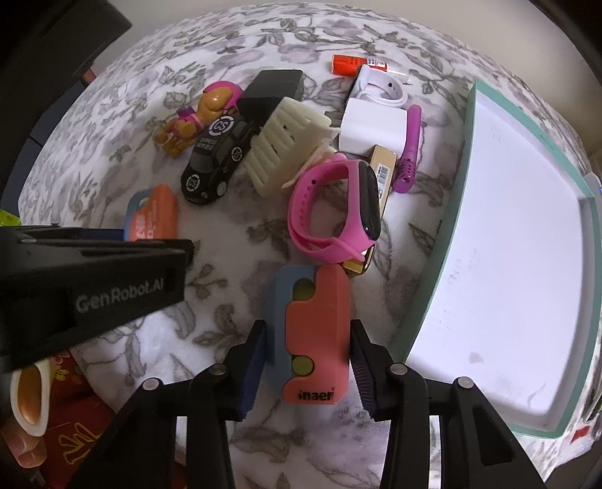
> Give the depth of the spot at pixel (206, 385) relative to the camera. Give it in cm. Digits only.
6.6
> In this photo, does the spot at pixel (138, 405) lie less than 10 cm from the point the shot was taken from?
yes
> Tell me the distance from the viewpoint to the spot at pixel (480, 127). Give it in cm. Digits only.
14.5
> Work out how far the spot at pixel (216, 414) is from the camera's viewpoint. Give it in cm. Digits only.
5.4
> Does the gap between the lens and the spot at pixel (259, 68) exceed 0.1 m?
yes
